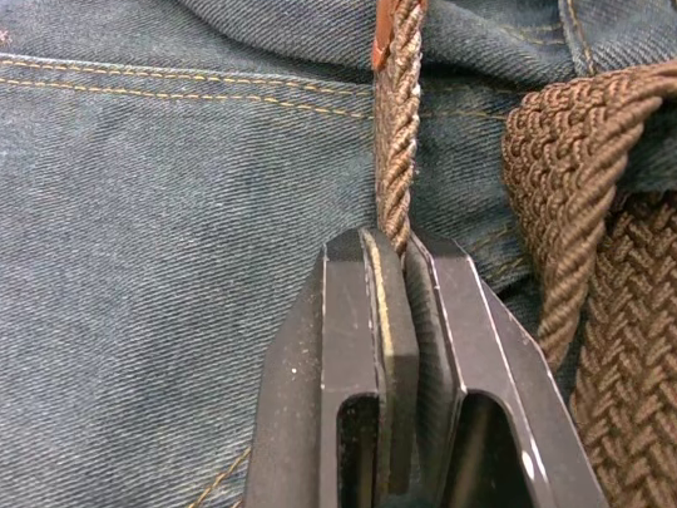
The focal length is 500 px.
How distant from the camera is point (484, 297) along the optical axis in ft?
0.222

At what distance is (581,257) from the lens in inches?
2.76

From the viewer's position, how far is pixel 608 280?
80 millimetres

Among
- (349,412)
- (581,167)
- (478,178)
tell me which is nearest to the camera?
(349,412)

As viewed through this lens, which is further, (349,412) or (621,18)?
(621,18)

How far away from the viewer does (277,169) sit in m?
0.109

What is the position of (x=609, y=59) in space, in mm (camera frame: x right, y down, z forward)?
(53, -38, 93)

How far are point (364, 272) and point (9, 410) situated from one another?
7.3cm

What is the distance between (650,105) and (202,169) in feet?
0.283

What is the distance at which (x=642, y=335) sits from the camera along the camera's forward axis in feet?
0.245

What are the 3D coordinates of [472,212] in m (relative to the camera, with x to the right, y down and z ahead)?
(0.027, -0.009, 0.101)

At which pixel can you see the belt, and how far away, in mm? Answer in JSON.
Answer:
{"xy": [396, 129], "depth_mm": 81}

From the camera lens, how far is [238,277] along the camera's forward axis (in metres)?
0.099

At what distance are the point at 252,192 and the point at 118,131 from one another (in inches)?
1.52

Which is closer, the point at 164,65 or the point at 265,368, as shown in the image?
the point at 265,368

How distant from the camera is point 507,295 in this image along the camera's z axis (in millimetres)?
96

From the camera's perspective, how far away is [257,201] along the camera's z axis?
4.19 inches

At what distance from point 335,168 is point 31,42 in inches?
3.60
